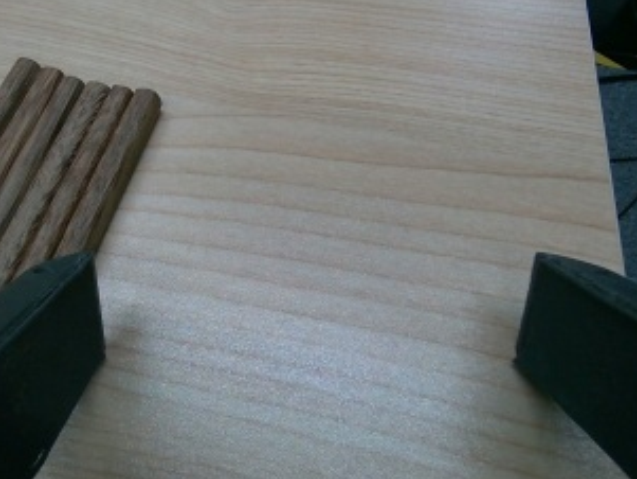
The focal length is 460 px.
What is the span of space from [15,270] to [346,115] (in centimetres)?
9.2

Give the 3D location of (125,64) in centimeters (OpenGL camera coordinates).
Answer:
(-5.8, 5.3, -13.3)

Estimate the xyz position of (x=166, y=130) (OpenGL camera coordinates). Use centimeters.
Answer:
(-4.2, 3.0, -12.3)

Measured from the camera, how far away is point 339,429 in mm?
92

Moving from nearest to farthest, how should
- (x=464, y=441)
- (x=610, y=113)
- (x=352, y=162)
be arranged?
(x=464, y=441)
(x=352, y=162)
(x=610, y=113)

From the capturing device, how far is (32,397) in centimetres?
5.9

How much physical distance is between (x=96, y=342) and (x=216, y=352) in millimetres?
26

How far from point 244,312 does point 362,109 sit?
0.222 ft

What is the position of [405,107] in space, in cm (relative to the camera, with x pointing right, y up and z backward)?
(2.4, 3.7, -13.4)

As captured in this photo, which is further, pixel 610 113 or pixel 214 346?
pixel 610 113

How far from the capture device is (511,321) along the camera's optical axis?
0.350 ft

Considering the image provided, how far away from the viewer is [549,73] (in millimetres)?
144

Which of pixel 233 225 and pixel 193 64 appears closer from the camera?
pixel 233 225

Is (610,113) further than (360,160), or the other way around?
(610,113)

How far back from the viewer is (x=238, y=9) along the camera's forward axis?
14.8cm

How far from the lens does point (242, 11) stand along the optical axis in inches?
5.81

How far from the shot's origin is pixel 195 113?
0.13 m

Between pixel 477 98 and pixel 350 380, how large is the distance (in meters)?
0.09

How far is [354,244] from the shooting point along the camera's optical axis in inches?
4.40

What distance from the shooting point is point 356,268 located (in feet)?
0.36

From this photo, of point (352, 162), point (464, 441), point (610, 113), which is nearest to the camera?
point (464, 441)

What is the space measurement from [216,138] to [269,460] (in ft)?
0.26

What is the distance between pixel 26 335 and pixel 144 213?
0.185ft
